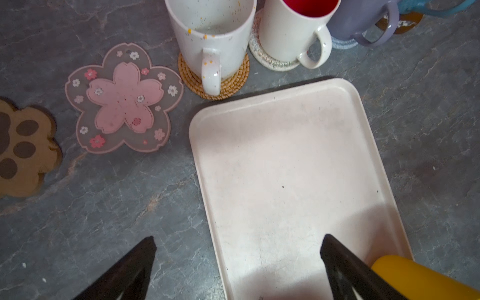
up/down move to align with the white cup located at [289, 31] (tool frame): 11.5 centimetres up
the white cup located at [289, 31] ahead of fingertips along the gripper's pointing direction: 18.4 centimetres
nearest to tool tip (the tray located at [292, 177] vs the pink flower coaster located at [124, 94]): the tray
required lateral move for the white cup located at [289, 31]: right
